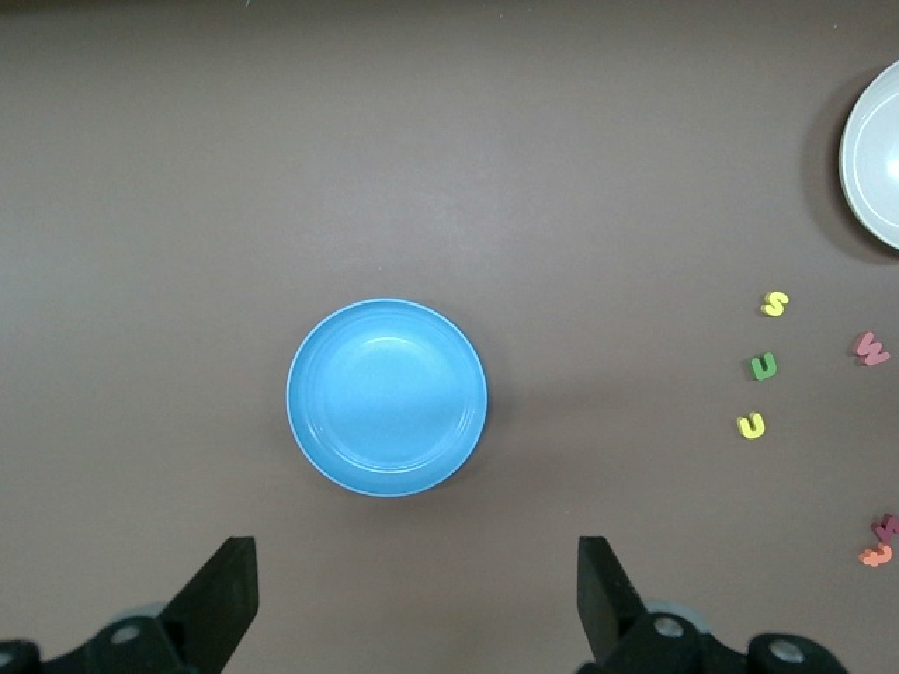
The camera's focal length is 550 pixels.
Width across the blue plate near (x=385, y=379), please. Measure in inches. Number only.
7.7
